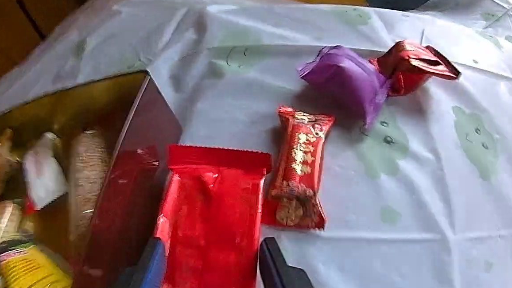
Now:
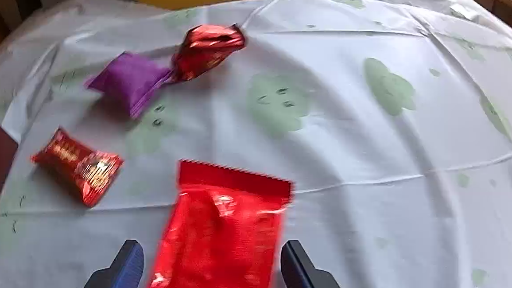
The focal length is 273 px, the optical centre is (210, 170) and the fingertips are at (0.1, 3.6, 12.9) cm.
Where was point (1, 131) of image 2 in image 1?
[164, 102]
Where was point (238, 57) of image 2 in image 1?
[434, 82]
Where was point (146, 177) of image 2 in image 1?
[397, 204]
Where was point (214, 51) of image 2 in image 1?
[430, 74]
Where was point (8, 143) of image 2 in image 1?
[172, 122]
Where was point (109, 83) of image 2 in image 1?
[335, 80]
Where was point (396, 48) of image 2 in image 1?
out of view
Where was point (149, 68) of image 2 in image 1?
[372, 73]
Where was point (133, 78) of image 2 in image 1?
[363, 80]
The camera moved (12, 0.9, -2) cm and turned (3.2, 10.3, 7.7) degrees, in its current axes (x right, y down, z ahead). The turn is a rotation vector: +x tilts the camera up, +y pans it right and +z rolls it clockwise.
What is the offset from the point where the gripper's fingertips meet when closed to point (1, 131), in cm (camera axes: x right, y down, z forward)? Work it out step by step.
Match in image 1: (164, 102)
Lens distortion: too large to triangulate
Depth by eye ≈ 18.5 cm
Right of the camera ≈ -18.1 cm
Down from the camera ≈ -3.4 cm
From the fingertips = (right, down, depth) - fingertips = (-18.1, -3.4, 18.5) - (0.1, 3.6, 12.9) = (-18.2, -7.0, 5.6) cm
Would the fingertips close on that exact spot? no
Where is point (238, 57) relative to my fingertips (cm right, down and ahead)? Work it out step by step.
Match in image 1: (434, 82)
Lens distortion: too large to triangulate
Depth by eye ≈ 21.5 cm
Right of the camera ≈ 2.4 cm
Down from the camera ≈ -9.6 cm
From the fingertips = (right, down, depth) - fingertips = (2.4, -9.6, 21.5) - (0.1, 3.6, 12.9) = (2.3, -13.2, 8.6) cm
Would the fingertips close on that exact spot? no
